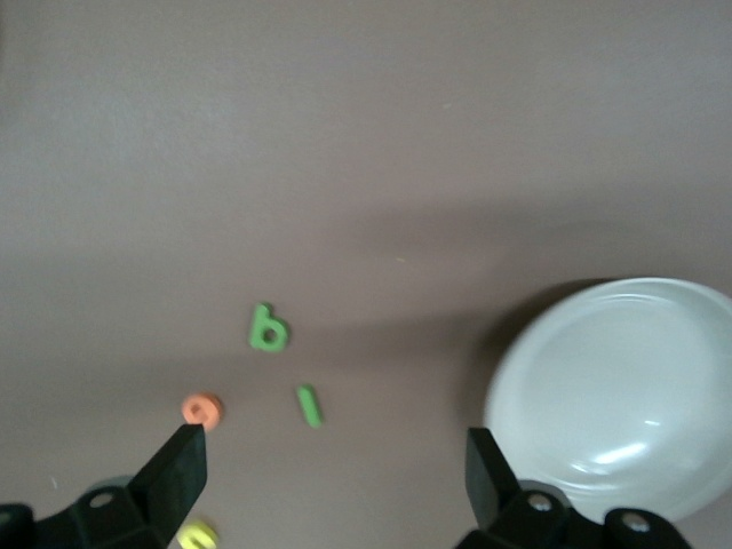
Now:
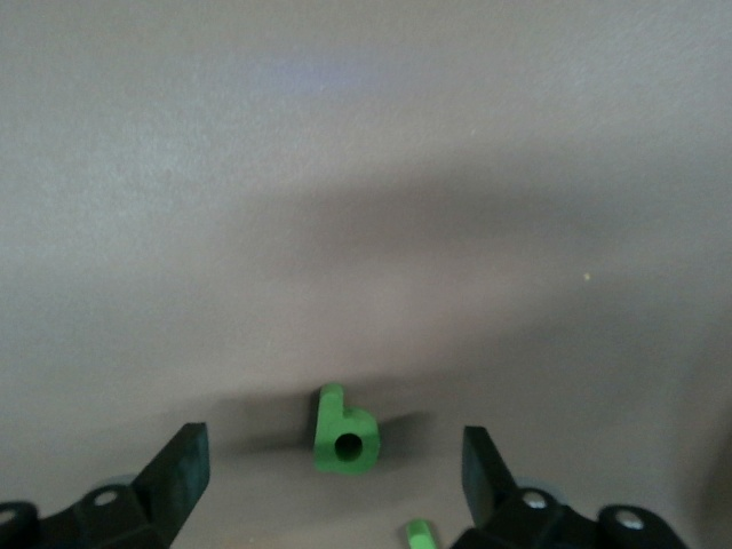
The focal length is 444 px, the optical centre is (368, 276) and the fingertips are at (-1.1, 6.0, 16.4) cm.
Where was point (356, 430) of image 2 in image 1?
[275, 328]
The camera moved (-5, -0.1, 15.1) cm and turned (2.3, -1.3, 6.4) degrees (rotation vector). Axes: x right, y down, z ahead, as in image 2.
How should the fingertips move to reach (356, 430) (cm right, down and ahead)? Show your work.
Match in image 1: (275, 328)
Lens distortion: small
Without the rotation = (275, 328) rotated by (-2.3, 1.3, -6.4) degrees = (292, 355)
Parallax in y = 355 - 430 = -75 px
Pixels from centre = 355 - 276 = 79 px
Depth = (focal length * move down - pixels from centre * move ahead) / parallax = (444 * (-0.1) - 79 * 15.1) / (-75) = (-44.4 - 1192.9) / (-75) = -1237.3 / (-75) = 16.5 cm
Right of the camera = (x - centre x) * depth / focal length = (356 - 368) * 16.5 / 444 = -0.4 cm
Down from the camera = (y - centre y) * depth / focal length = (430 - 276) * 16.5 / 444 = 5.7 cm
Offset = (right, down, depth) - fingertips = (-0.4, 5.7, 16.5) - (-1.1, 6.0, 16.4) = (0.7, -0.3, 0.1) cm
Between the fingers? yes
